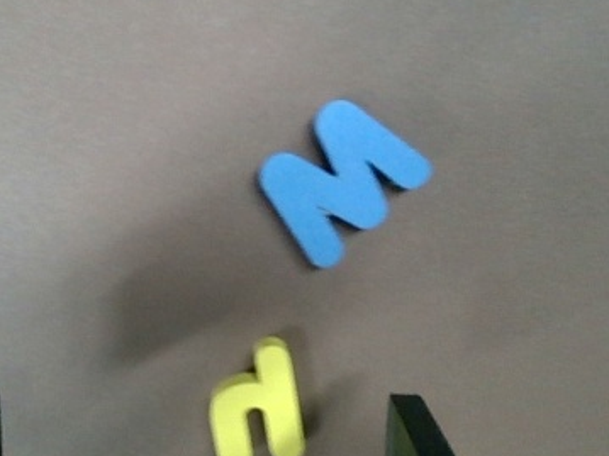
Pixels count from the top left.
the surface at (584, 300) observed depth (inches) = 7.5
depth to the surface at (458, 256) (inches) = 7.2
the yellow hooked letter at (260, 404) depth (inches) = 7.0
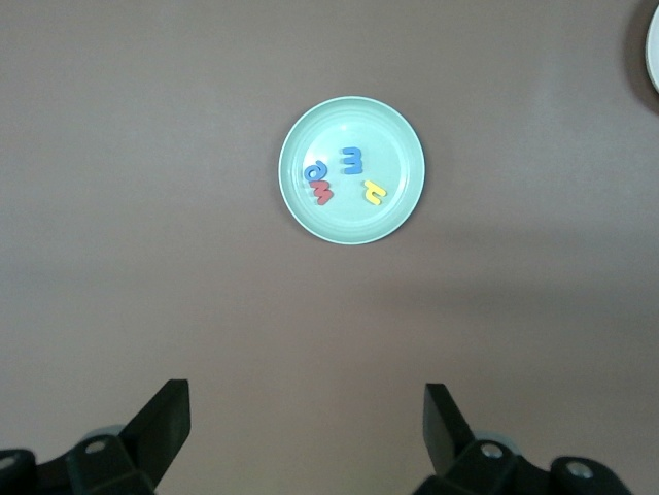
the green plate at (391, 144) observed depth (inches) = 21.9
depth to the surface at (125, 357) (inches) = 24.9
the surface at (290, 56) depth (inches) = 21.6
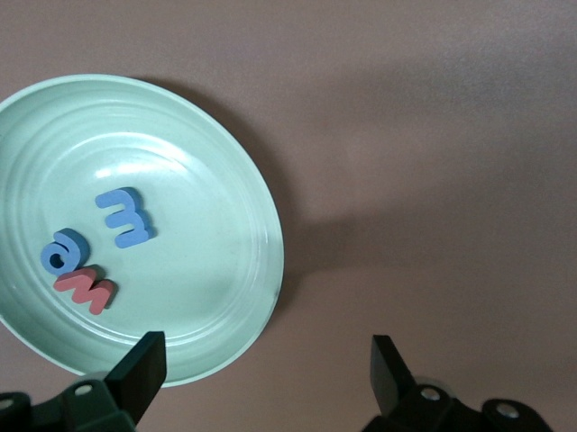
the green plate at (225, 163) observed depth (inches) = 8.1
depth to the surface at (190, 15) (inches) = 7.6
the surface at (480, 335) depth (inches) = 9.5
